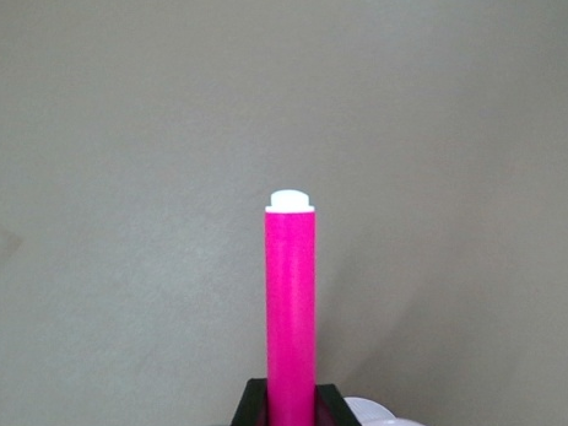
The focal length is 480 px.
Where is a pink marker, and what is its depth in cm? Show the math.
Location: (290, 217)
Edges: (268, 352), (314, 352)
Span in the image = 314 - 268 = 46 px
Real span: about 1.3 cm
Depth = focal length * real span / span in the image = 480 * 1.3 / 46 = 13.6 cm
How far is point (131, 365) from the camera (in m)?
0.305
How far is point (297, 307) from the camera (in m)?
0.134
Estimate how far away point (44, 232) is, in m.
0.312
